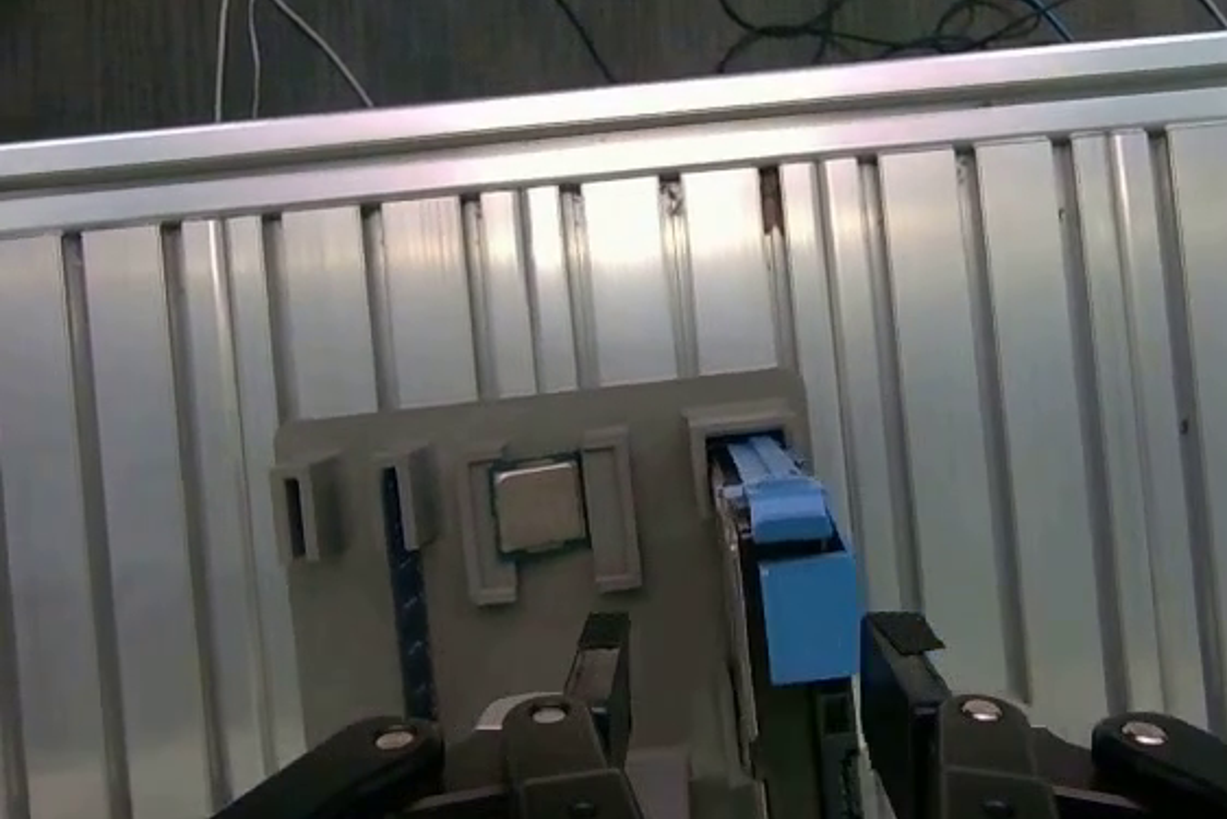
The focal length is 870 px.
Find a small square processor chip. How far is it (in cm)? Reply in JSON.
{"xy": [529, 505], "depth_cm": 32.3}
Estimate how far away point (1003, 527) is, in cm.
34.8
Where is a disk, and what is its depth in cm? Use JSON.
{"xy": [784, 523], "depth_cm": 18.5}
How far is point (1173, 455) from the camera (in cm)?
34.9
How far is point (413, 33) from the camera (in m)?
1.19
